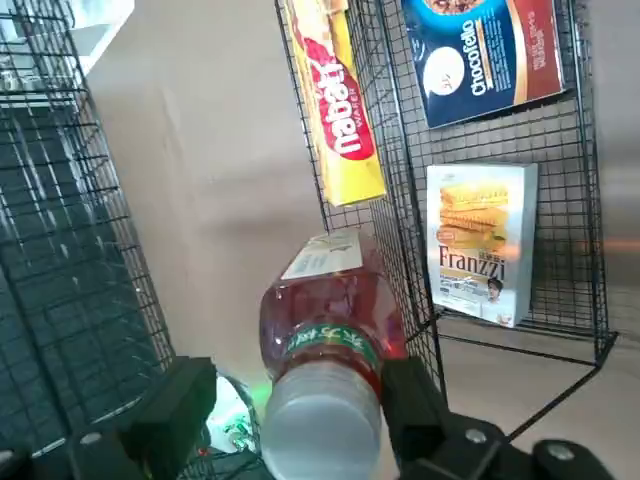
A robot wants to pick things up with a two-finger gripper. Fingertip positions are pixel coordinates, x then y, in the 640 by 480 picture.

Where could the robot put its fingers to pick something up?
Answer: [[582, 279], [616, 279]]

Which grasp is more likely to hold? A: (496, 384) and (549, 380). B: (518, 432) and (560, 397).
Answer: B

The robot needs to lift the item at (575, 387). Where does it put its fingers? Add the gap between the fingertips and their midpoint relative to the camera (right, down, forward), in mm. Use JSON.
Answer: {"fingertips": [[523, 394], [556, 423]], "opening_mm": 28, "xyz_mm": [167, 127, 296]}

